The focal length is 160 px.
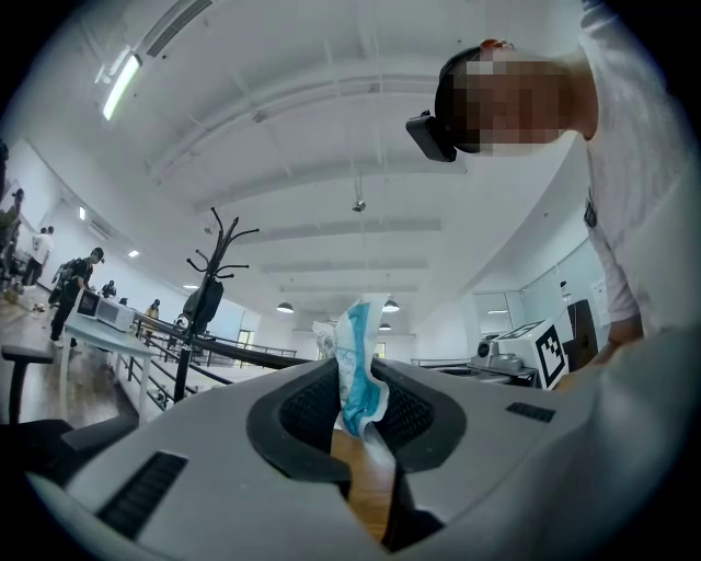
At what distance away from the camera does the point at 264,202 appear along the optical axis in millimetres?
3184

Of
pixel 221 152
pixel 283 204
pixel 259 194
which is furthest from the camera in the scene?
pixel 283 204

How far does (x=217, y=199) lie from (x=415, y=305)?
7.21 m

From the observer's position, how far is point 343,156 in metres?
2.36

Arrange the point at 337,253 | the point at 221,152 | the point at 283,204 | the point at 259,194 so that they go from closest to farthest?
1. the point at 221,152
2. the point at 259,194
3. the point at 283,204
4. the point at 337,253

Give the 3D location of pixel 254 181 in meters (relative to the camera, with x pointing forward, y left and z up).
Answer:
(2.710, 1.906, 1.957)

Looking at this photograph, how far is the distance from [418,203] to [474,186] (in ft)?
3.69

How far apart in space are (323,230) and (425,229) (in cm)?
248.7

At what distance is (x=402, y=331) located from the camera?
22.335 ft

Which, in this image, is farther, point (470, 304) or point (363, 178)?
point (470, 304)

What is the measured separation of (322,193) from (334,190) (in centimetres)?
25.9

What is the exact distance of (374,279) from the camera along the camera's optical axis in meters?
5.89

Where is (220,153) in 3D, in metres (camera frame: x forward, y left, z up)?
(2.025, 2.293, 2.225)

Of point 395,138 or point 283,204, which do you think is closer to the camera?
point 395,138

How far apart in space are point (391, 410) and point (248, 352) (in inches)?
41.60

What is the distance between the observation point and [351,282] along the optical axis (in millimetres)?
6061

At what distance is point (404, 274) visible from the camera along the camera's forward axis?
542.1cm

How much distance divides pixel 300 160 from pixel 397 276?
174.39 inches

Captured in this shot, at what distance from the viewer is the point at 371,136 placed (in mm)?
2031

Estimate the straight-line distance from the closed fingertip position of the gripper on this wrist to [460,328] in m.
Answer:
4.44

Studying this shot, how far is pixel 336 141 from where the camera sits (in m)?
2.13

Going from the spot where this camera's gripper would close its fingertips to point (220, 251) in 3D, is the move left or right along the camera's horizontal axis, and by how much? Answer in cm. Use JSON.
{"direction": "left", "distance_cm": 74.8}

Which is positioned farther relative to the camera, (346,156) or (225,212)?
(225,212)

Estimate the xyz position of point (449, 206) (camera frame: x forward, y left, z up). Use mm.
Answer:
(3025, -2062, 1559)

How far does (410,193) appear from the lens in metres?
2.89

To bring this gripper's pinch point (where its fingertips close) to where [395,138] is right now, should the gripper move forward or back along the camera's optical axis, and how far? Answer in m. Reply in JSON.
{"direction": "forward", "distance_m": 1.914}

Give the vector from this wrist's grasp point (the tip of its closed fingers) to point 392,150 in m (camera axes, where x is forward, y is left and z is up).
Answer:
(2.104, -0.649, 2.133)
